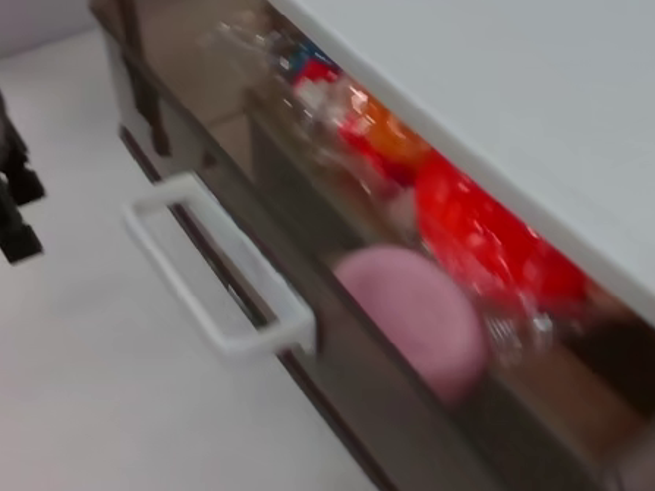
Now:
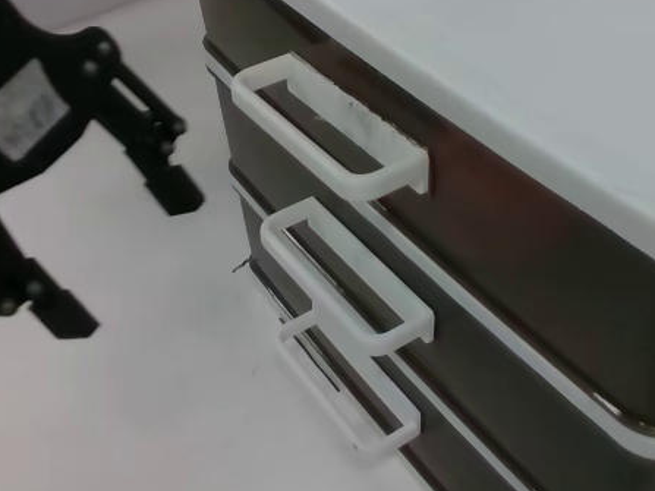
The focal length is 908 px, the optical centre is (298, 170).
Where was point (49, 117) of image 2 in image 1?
moved
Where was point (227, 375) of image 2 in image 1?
[237, 410]
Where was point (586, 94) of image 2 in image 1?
[650, 202]
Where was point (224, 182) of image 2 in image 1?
hidden
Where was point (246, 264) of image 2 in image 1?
hidden
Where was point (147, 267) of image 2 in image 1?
[158, 291]
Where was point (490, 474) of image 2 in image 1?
out of view
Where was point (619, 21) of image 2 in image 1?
out of view
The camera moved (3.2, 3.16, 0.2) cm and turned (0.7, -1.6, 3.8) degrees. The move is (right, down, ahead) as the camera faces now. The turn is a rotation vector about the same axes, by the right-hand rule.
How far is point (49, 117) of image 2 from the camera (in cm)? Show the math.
In image 1: it moved, so can't triangulate
Depth by eye ≈ 34.2 cm
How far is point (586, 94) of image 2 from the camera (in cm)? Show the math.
In image 1: (650, 202)
Lens distortion: small
With the camera's turn undone = (650, 202) rotated by (-0.7, 1.6, -3.8) degrees = (681, 189)
Disparity in x = 681 - 586 = 95 px
Pixels from centre = 681 - 298 = 383 px
Depth = (focal length * move right - pixels from centre * move ahead) / disparity = (908 * 3.2 - 383 * 0.2) / 95 = (2905.6 - 76.6) / 95 = 2829 / 95 = 29.8 cm
